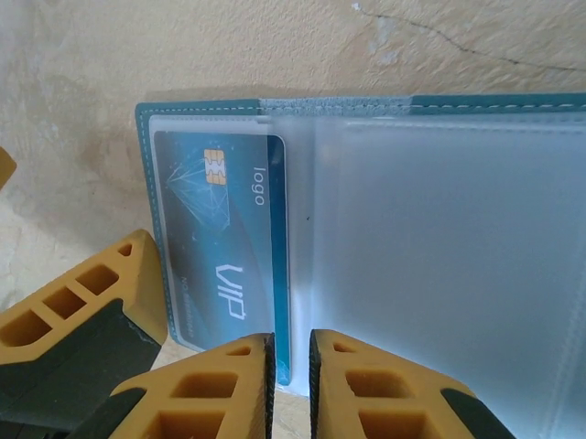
Question: Lateral alignment with the blue credit card: which direction should the gripper move?
Answer: left

Question: Is it at most 6 cm in a straight line from the gripper's fingertips to the card holder @ [436, 249]? Yes or no?
Answer: yes

Question: Looking from the card holder @ [436, 249] in the image, is the blue credit card up or down?
Answer: up

Question: Is a 8 cm forward movement of the gripper going to overshoot the blue credit card with the fingertips? Yes or no?
Answer: yes

